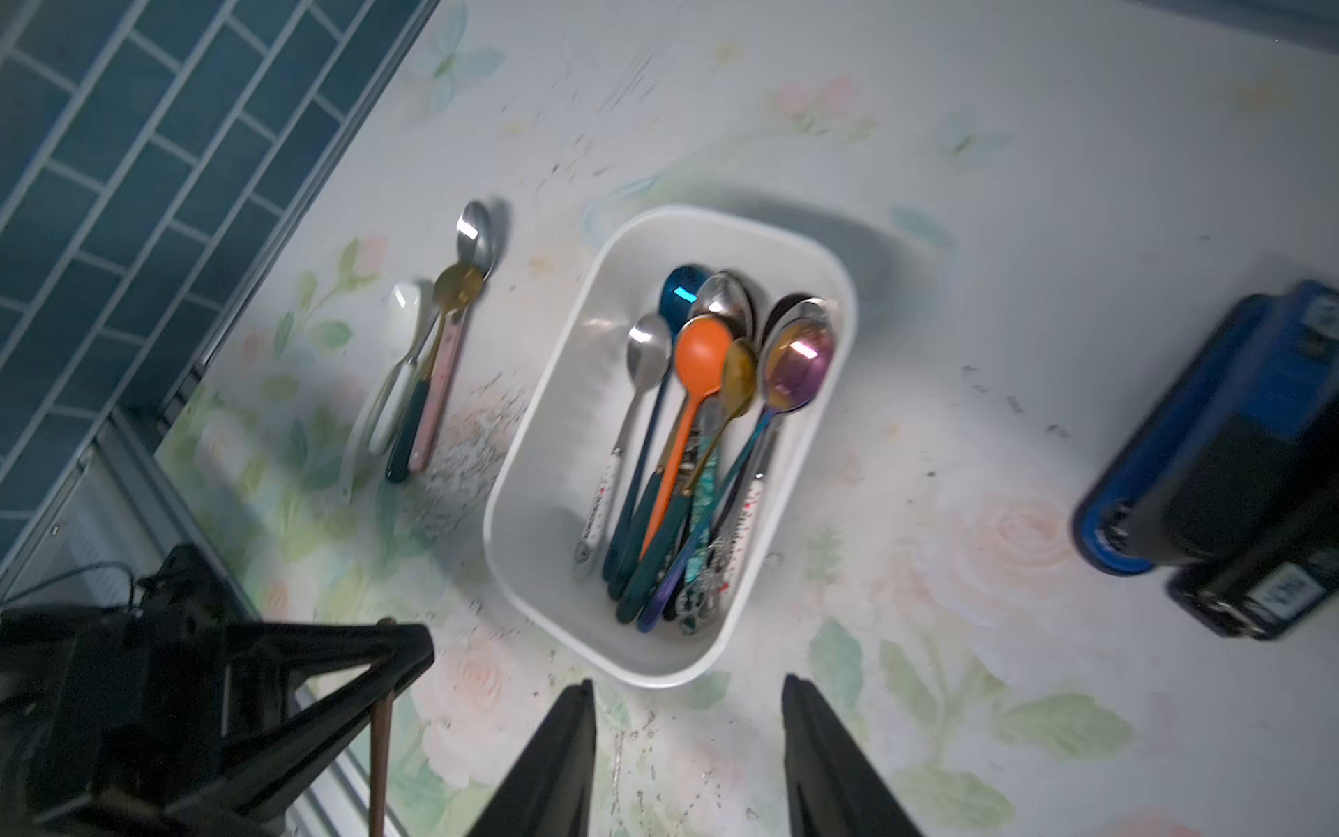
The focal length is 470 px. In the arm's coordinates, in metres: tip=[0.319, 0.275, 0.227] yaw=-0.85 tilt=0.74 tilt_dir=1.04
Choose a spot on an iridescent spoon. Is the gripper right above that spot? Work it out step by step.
Iridescent spoon: pixel (802, 350)
Where the gripper would land: (767, 597)
Gap right in the picture: about 0.029 m
Gap up in the picture: about 0.137 m
Picture right, in the arm's axes = (cos(yaw), sin(yaw)) = (cos(-0.85), sin(-0.85)) = (0.660, -0.751)
Picture up, in the arm's axes = (-sin(yaw), cos(yaw)) = (0.751, 0.660)
Move = gap right * picture right + gap up * picture up = 0.029 * (0.660, -0.751) + 0.137 * (0.751, 0.660) = (0.122, 0.069) m
New position = tip + move = (0.319, 0.275) + (0.122, 0.069) = (0.441, 0.344) m
Distance to move = sqrt(0.122^2 + 0.069^2) = 0.140 m
Lined up (within 0.02 m)? 0.140 >= 0.02, so no
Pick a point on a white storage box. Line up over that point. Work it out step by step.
White storage box: pixel (569, 428)
Where the gripper would land: (767, 597)
Gap right in the picture: about -0.134 m
Gap up in the picture: about 0.105 m
Picture right, in the arm's axes = (cos(yaw), sin(yaw)) = (cos(-0.85), sin(-0.85)) = (0.660, -0.751)
Picture up, in the arm's axes = (-sin(yaw), cos(yaw)) = (0.751, 0.660)
Move = gap right * picture right + gap up * picture up = -0.134 * (0.660, -0.751) + 0.105 * (0.751, 0.660) = (-0.010, 0.170) m
New position = tip + move = (0.319, 0.275) + (-0.010, 0.170) = (0.309, 0.445) m
Distance to move = sqrt((-0.010)^2 + 0.170^2) = 0.170 m
Lined up before the move (within 0.02 m)? 0.170 >= 0.02, so no
